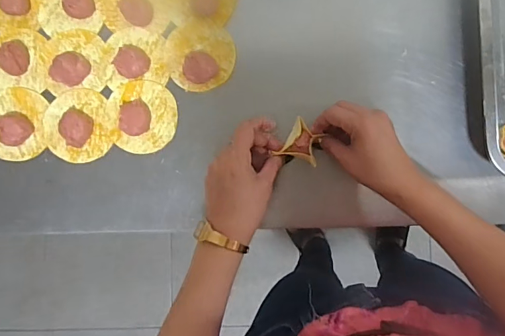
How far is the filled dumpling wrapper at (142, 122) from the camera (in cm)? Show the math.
Edge pixels: (145, 79), (145, 154)
Physical span ~ 8.5 cm
Span in pixels = 154 - 79 = 75 px
Focal length ~ 410 px
Distance = focal length * physical span / span in pixels = 410 * 8.5 / 75 = 46.5 cm
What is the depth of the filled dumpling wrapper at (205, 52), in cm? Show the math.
Edge pixels: (198, 22), (198, 92)
Physical span ~ 8.1 cm
Span in pixels = 92 - 22 = 70 px
Distance = focal length * physical span / span in pixels = 410 * 8.1 / 70 = 47.4 cm
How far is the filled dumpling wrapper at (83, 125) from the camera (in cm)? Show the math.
Edge pixels: (78, 87), (78, 163)
Physical span ~ 8.7 cm
Span in pixels = 163 - 87 = 76 px
Distance = focal length * physical span / span in pixels = 410 * 8.7 / 76 = 46.9 cm
